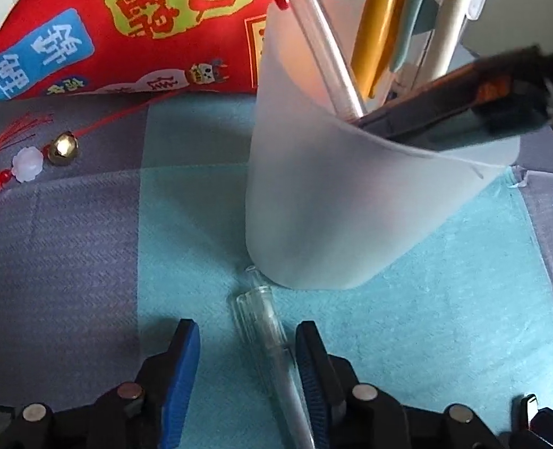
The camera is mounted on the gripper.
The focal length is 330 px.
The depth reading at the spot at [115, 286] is 5 in.
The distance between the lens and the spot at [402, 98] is 2 in.
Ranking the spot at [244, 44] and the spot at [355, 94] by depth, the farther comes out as the spot at [244, 44].
